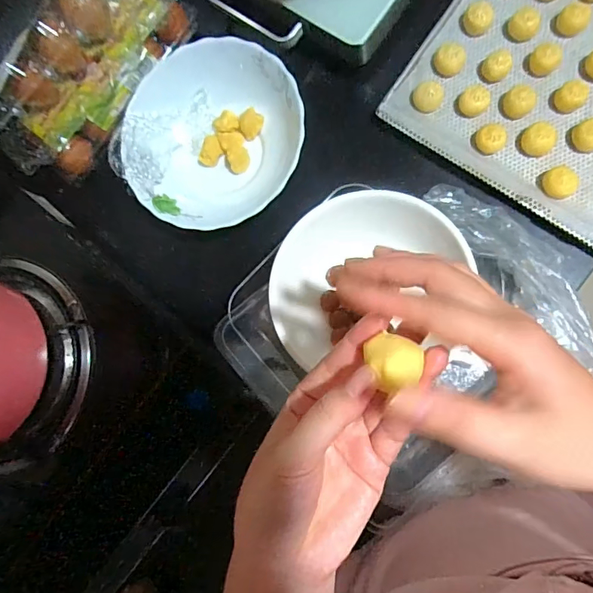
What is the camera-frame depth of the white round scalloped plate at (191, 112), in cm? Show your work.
Edges: (209, 37), (209, 231)
True span across the line of sight ≈ 20.8 cm
Apparent span = 231 − 37 = 194 px
Focal length ≈ 460 px
Depth = focal length × true span ÷ apparent span = 460 × 20.8 ÷ 194 = 49.3 cm
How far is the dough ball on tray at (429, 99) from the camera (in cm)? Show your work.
Edges: (428, 80), (428, 114)
True span across the line of sight ≈ 3.4 cm
Apparent span = 114 − 80 = 34 px
Depth = focal length × true span ÷ apparent span = 460 × 3.4 ÷ 34 = 46.0 cm
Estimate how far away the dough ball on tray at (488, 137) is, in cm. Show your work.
Edges: (473, 138), (506, 138)
True span across the line of sight ≈ 3.3 cm
Apparent span = 506 − 473 = 33 px
Depth = focal length × true span ÷ apparent span = 460 × 3.3 ÷ 33 = 46.0 cm
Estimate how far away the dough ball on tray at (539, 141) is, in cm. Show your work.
Edges: (517, 140), (557, 140)
True span across the line of sight ≈ 3.8 cm
Apparent span = 557 − 517 = 40 px
Depth = focal length × true span ÷ apparent span = 460 × 3.8 ÷ 40 = 43.7 cm
